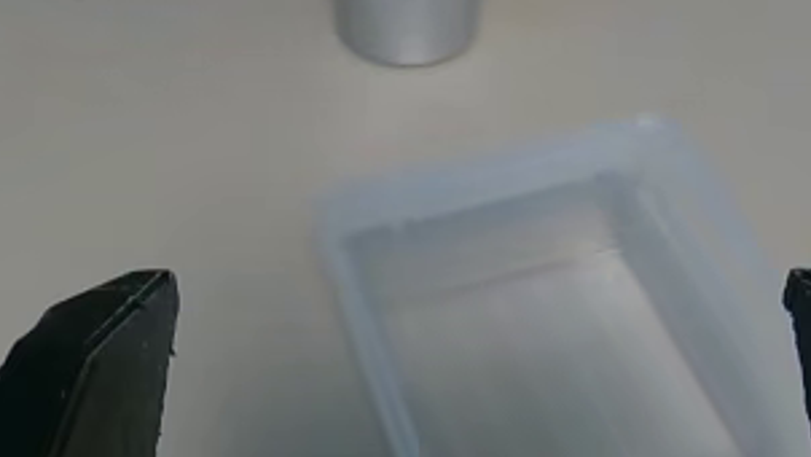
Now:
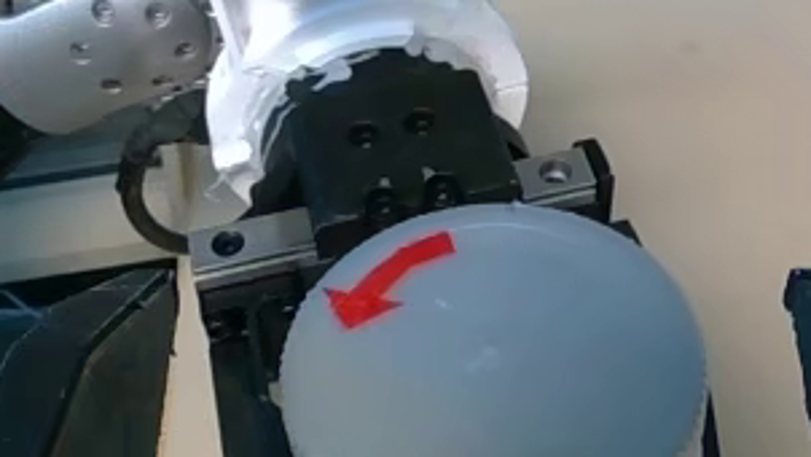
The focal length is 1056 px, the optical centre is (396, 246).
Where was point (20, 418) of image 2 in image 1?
on the gripper
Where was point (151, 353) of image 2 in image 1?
on the gripper
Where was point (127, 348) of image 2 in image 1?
on the gripper
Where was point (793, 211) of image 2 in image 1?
out of view
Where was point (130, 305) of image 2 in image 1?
on the gripper
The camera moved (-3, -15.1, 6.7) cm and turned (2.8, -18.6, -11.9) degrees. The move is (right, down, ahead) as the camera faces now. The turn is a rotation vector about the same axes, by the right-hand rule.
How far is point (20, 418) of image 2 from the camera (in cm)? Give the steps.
Match in image 1: it moves with the camera, so can't triangulate
Depth by eye ≈ 8.9 cm
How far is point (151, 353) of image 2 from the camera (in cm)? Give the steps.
Match in image 1: it moves with the camera, so can't triangulate
Depth by eye ≈ 11.1 cm
